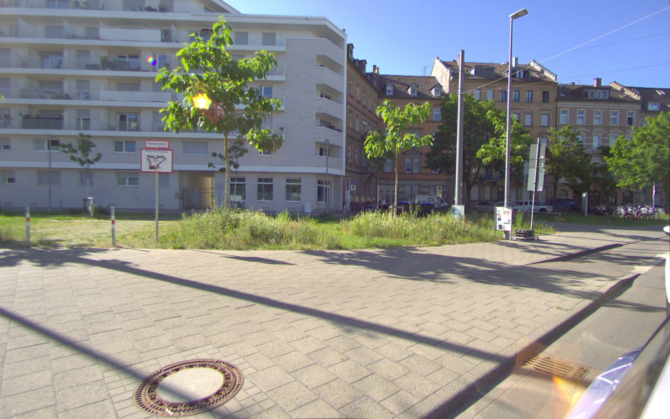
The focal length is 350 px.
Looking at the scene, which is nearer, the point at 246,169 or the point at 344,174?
the point at 246,169

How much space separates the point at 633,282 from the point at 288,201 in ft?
96.8

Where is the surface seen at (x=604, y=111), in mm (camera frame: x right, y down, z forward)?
(40421, -13374, 51153)

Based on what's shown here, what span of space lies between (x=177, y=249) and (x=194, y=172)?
32250 mm

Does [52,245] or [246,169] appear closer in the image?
[52,245]

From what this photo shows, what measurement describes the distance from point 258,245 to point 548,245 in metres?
9.65

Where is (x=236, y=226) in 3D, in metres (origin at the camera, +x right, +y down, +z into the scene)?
(-2.99, 0.64, 10.93)

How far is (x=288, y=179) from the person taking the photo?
3480 centimetres

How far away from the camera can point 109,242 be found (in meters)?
8.90

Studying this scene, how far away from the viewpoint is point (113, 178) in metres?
34.1

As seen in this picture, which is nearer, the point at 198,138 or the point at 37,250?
the point at 37,250

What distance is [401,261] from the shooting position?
774cm

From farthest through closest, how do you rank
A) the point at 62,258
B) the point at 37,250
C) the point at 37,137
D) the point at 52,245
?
the point at 37,137 > the point at 52,245 > the point at 37,250 > the point at 62,258

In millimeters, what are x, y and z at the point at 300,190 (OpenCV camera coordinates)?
(-2952, -1485, 34731)

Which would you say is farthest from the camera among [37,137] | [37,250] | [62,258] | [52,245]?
[37,137]

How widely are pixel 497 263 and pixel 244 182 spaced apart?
96.9 ft

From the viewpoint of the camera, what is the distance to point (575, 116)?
5082 centimetres

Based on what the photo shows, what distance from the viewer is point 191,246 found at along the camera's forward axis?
28.8 feet

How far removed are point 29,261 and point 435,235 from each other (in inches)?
408

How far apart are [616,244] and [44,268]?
17493 millimetres

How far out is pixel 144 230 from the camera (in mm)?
11928

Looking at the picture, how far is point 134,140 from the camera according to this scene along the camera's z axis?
3373cm

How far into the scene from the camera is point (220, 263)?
6868 millimetres
